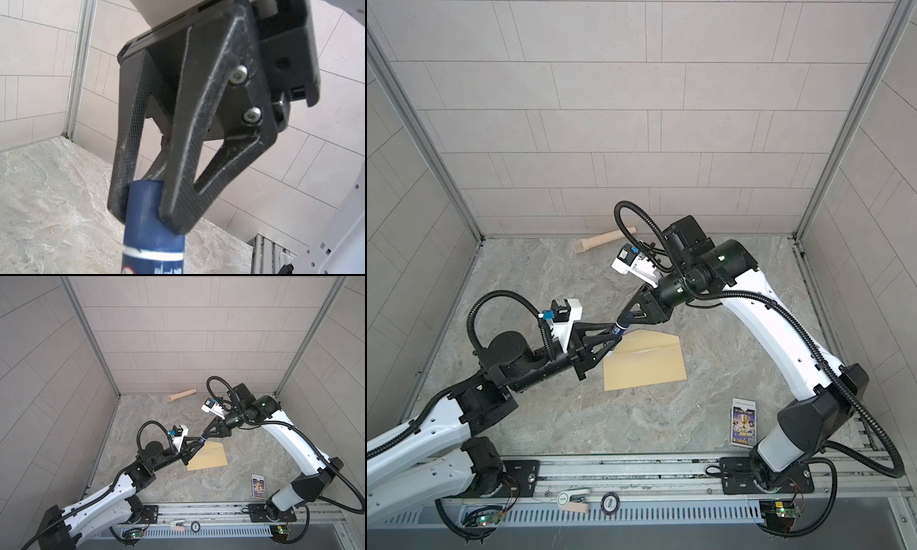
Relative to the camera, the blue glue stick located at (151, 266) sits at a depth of 80 millimeters.
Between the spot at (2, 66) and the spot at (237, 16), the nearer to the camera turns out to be the spot at (237, 16).
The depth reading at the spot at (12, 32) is 565 millimeters.
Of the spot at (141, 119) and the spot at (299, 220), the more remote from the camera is the spot at (299, 220).
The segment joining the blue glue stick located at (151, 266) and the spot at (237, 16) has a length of 93 millimeters.
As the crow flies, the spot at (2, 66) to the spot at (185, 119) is 686 millimeters.
